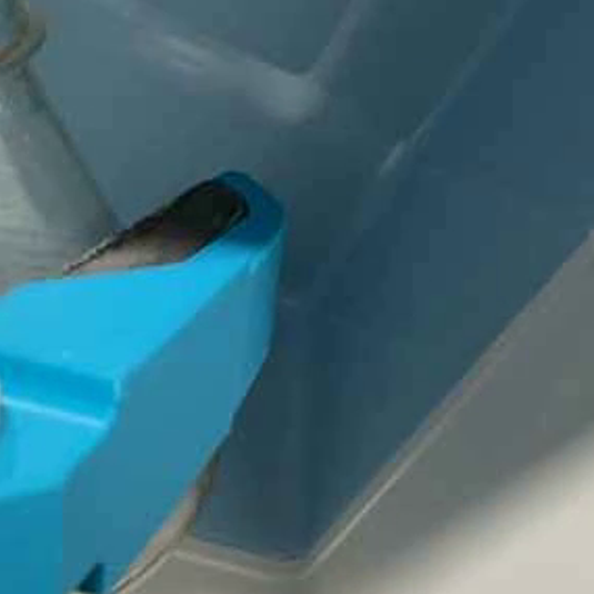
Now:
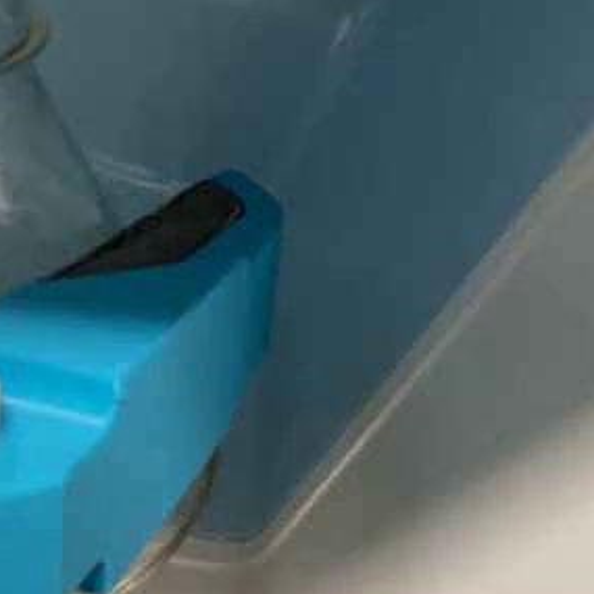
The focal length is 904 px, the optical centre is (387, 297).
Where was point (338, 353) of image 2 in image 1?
[374, 415]
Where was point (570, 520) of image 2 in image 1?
[536, 527]
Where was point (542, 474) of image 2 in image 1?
[521, 498]
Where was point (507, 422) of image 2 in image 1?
[499, 464]
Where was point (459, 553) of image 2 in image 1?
[462, 556]
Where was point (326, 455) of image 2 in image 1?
[362, 493]
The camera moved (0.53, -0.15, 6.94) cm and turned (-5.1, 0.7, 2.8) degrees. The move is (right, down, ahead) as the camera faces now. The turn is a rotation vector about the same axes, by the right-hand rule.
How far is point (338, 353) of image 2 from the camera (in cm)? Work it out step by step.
Match in image 1: (374, 415)
Lens distortion: small
With the camera's turn undone = (374, 415) rotated by (5.1, -0.7, -2.8) degrees = (367, 335)
Disparity in x = 367 - 338 = 29 px
Pixels from centre = 367 - 387 = -20 px
Depth = (focal length × move right - pixels from centre × move ahead) / disparity = (904 × 0.53 - (-20) × 6.94) / 29 = (479.12 - (-138.8)) / 29 = 617.92 / 29 = 21.3 cm
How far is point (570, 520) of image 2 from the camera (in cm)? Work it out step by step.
Match in image 1: (536, 527)
Lens distortion: small
With the camera's turn undone = (536, 527) rotated by (5.1, -0.7, -2.8) degrees = (531, 436)
Disparity in y = 436 - 520 = -84 px
Pixels from centre = 436 - 297 = 139 px
Depth = (focal length × move down - pixels from centre × move ahead) / disparity = (904 × (-0.15) - 139 × 6.94) / (-84) = (-135.6 - 964.66) / (-84) = -1100.26 / (-84) = 13.1 cm
